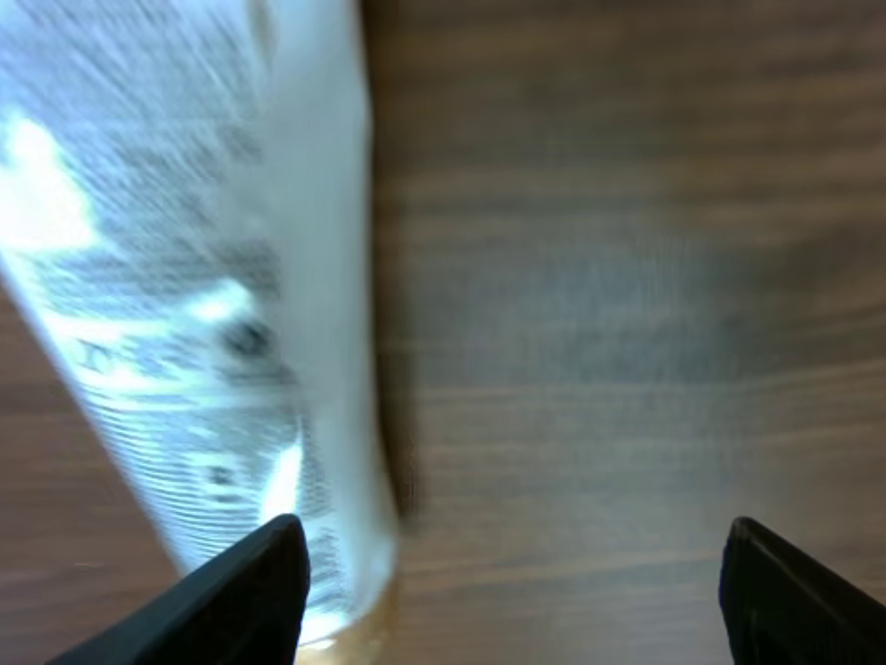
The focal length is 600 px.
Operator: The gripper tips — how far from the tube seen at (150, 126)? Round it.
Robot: roughly 3 inches
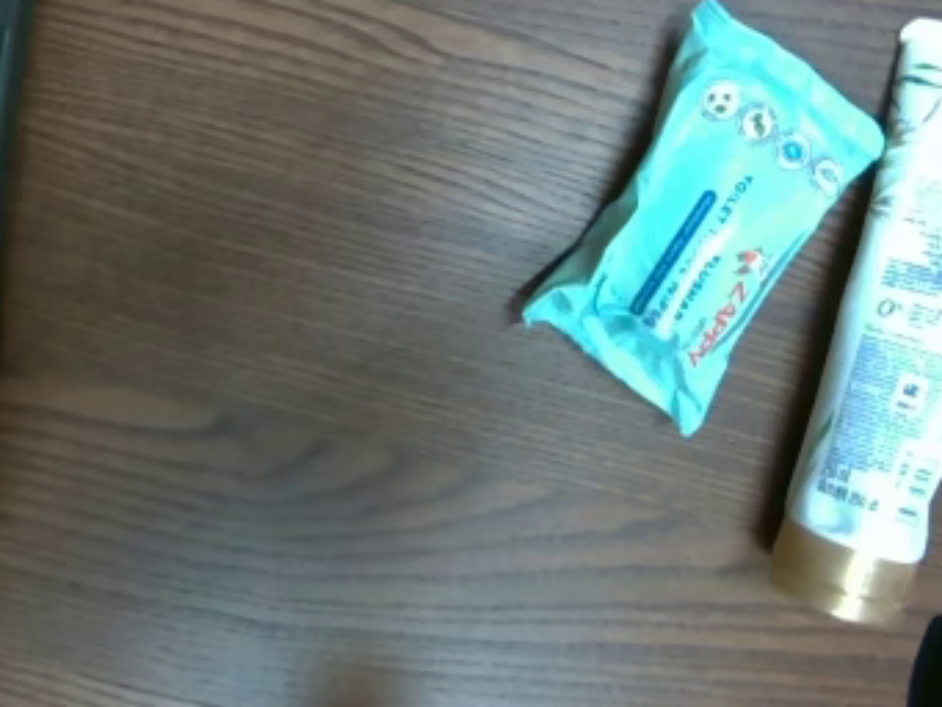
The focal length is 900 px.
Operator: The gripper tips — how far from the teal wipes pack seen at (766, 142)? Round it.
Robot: roughly 10 inches
